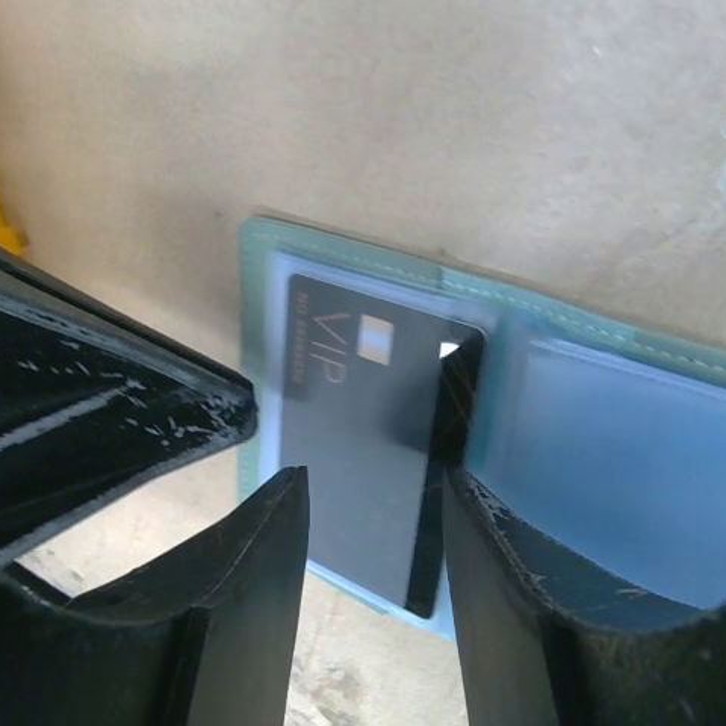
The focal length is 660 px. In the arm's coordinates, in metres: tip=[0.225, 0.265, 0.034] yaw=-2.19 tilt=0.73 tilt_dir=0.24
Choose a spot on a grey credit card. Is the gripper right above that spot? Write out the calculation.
Grey credit card: pixel (380, 356)
Where the gripper would land: (420, 451)
Offset right in the picture ≈ -0.012 m
Offset up in the picture ≈ 0.023 m
Picture right, in the arm's axes = (cos(yaw), sin(yaw)) = (cos(-2.19), sin(-2.19)) = (-0.580, -0.814)
Picture up, in the arm's axes = (-sin(yaw), cos(yaw)) = (0.814, -0.580)
Move = offset right × picture right + offset up × picture up = -0.012 × (-0.580, -0.814) + 0.023 × (0.814, -0.580) = (0.026, -0.004) m
Goal = tip + move = (0.225, 0.265) + (0.026, -0.004) = (0.251, 0.261) m
Length of the move = √(0.026² + (-0.004)²) = 0.026 m
Lined up (within 0.02 m)? 0.026 ≥ 0.02, so no
